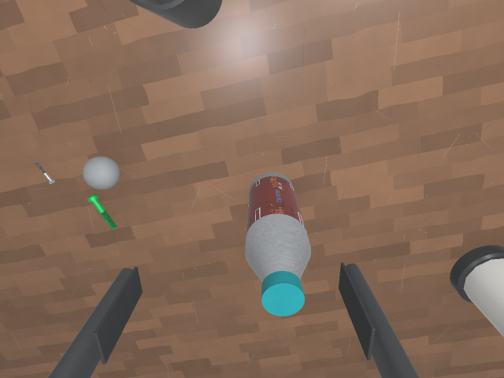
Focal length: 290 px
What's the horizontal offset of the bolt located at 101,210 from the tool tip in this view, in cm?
18.8 left
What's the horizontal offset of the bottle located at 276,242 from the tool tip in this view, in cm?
2.6 right
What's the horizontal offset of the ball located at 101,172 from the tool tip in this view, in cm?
16.3 left
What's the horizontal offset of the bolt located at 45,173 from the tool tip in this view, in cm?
25.1 left
